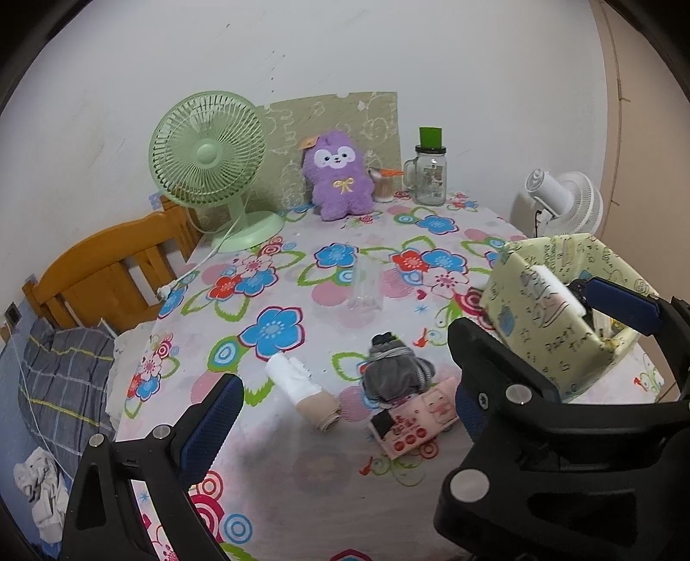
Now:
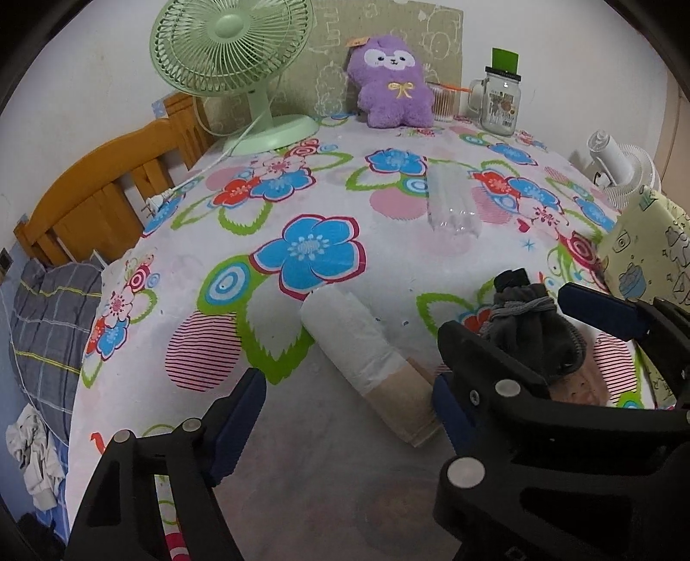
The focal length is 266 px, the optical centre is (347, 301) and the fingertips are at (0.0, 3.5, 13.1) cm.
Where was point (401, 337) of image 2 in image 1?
[320, 378]
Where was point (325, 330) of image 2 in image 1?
[278, 377]
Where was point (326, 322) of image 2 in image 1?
[278, 372]
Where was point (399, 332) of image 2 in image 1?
[320, 375]
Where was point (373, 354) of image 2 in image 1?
[301, 387]
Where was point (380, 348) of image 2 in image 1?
[305, 384]
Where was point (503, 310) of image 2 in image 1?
[370, 358]
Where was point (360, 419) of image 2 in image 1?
[296, 420]
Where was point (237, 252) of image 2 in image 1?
[229, 334]
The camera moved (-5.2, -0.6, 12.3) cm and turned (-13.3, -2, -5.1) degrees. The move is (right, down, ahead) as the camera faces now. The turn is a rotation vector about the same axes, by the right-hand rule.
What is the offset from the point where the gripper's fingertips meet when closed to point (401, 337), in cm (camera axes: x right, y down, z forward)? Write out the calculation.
In image 1: (320, 378)
Lens distortion: small
Without the rotation = (320, 378) rotated by (13.3, 2, 5.1) degrees = (326, 312)
Disparity in x = 326 - 401 = -75 px
Pixels from centre = 326 - 347 = -21 px
Depth = (focal length × move right - pixels from centre × move ahead) / disparity = (266 × (-5.2) - (-21) × 12.3) / (-75) = (-1383.2 - (-258.3)) / (-75) = -1124.9 / (-75) = 15.0 cm
Right of the camera = (x - centre x) × depth / focal length = (401 - 347) × 15.0 / 266 = 3.0 cm
Down from the camera = (y - centre y) × depth / focal length = (337 - 301) × 15.0 / 266 = 2.0 cm
Offset = (right, down, depth) - fingertips = (3.0, 2.0, 15.0) - (0.0, 3.5, 13.1) = (3.0, -1.5, 1.9) cm
Between the fingers? no
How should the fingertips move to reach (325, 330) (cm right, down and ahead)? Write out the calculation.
In image 1: (278, 377)
Lens distortion: too large to triangulate
Estimated depth ≈ 13.8 cm
Right of the camera = (x - centre x) × depth / focal length = (325 - 347) × 13.8 / 266 = -1.1 cm
Down from the camera = (y - centre y) × depth / focal length = (330 - 301) × 13.8 / 266 = 1.5 cm
Offset = (right, down, depth) - fingertips = (-1.1, 1.5, 13.8) - (0.0, 3.5, 13.1) = (-1.1, -2.0, 0.7) cm
Between the fingers? maybe
